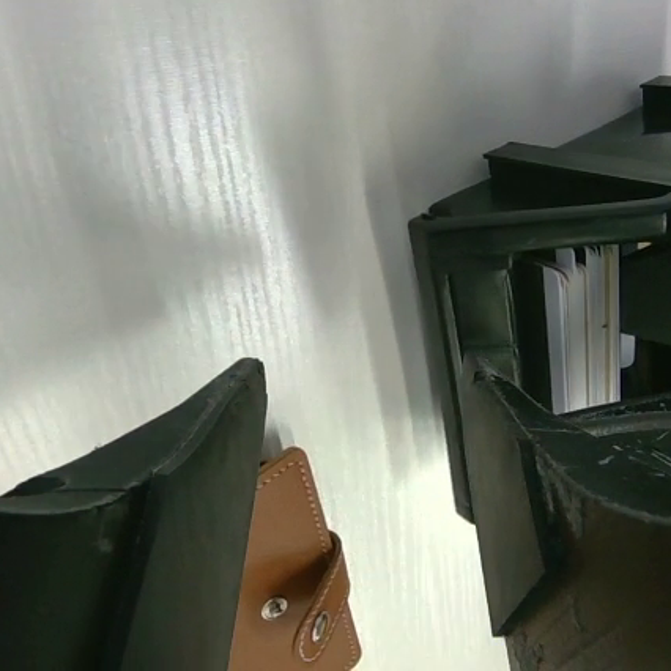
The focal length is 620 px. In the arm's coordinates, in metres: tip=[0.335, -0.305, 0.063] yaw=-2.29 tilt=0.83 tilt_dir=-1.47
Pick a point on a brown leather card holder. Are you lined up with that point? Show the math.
Brown leather card holder: pixel (295, 622)
Where the gripper would land if lowered vertically: (273, 322)
Offset right in the picture ≈ -0.005 m (measured parallel to the ground, though from here the point appears right of the landing spot)
Offset up in the picture ≈ -0.100 m
Picture right, in the arm's axes = (cos(yaw), sin(yaw)) = (cos(-2.29), sin(-2.29)) = (-0.659, -0.752)
Picture up, in the arm's axes = (-sin(yaw), cos(yaw)) = (0.752, -0.659)
Move = offset right × picture right + offset up × picture up = -0.005 × (-0.659, -0.752) + (-0.100) × (0.752, -0.659) = (-0.072, 0.070) m
New position = tip + move = (0.335, -0.305) + (-0.072, 0.070) = (0.263, -0.235) m
Distance to move = √((-0.072)² + 0.070²) = 0.100 m
Lined up (within 0.02 m)? 0.100 ≥ 0.02, so no
